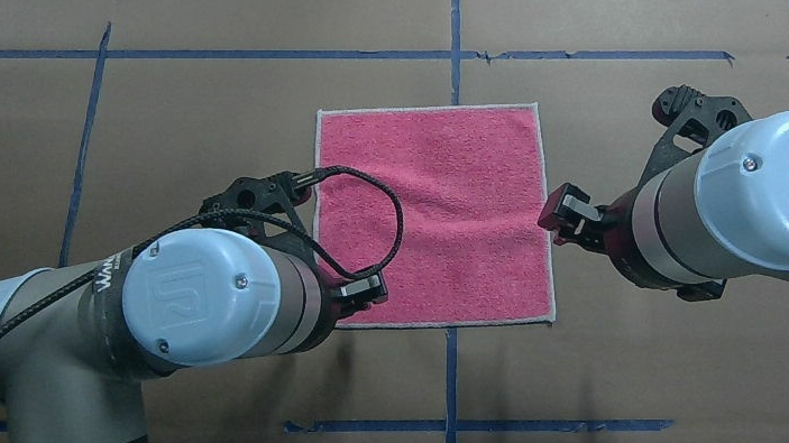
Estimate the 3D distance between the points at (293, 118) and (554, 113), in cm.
29.0
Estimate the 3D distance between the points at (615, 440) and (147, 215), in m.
0.53
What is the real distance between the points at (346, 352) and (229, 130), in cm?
27.6
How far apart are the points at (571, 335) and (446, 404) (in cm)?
14.1
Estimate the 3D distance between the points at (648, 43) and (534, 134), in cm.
17.5
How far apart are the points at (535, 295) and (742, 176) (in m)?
0.45
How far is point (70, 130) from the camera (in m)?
0.86
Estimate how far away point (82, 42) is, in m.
0.90
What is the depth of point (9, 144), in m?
0.86
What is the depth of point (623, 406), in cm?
76.4
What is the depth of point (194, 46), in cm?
89.6
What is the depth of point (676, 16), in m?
0.92
